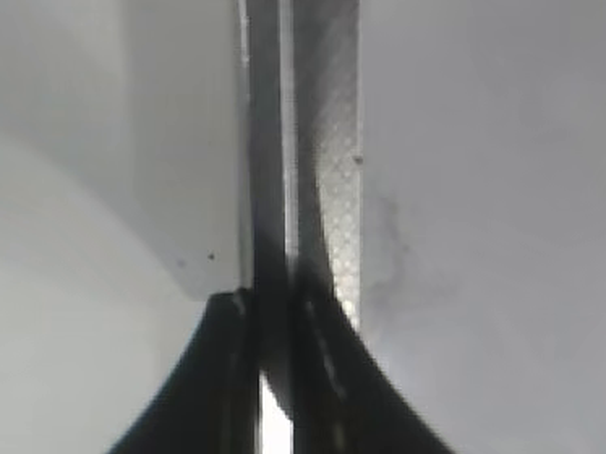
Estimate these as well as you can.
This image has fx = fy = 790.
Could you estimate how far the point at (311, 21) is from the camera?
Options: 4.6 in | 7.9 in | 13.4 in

4.6 in

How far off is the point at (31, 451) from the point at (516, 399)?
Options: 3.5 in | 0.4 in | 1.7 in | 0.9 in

3.5 in

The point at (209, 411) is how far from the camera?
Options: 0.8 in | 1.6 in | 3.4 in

3.4 in

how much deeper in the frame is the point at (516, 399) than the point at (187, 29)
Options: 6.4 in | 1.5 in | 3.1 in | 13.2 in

1.5 in

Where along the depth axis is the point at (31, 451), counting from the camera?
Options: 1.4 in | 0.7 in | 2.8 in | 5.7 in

5.7 in

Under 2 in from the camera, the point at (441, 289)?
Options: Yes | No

No

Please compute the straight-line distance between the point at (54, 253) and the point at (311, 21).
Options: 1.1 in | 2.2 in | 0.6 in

2.2 in

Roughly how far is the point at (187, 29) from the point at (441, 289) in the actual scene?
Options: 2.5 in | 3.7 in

2.5 in

